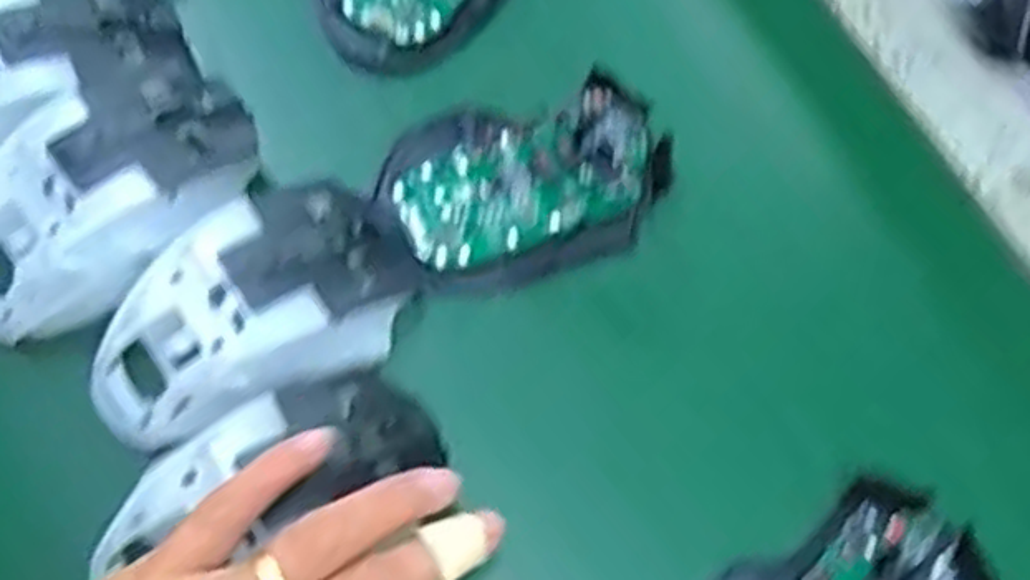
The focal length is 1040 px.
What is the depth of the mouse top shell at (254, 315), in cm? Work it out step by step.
Opposite edges: (91, 396), (416, 265)
True size: about 11.9 cm
Apparent size = sqrt((416 - 91)^2 + (396 - 265)^2) = 350 px
Distance = focal length * true size / apparent size = 1040 * 11.9 / 350 = 35.4 cm
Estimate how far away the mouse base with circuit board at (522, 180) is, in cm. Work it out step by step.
Opposite edges: (386, 229), (671, 135)
True size: about 11.2 cm
Apparent size = sqrt((671 - 386)^2 + (229 - 135)^2) = 300 px
Distance = focal length * true size / apparent size = 1040 * 11.2 / 300 = 38.8 cm
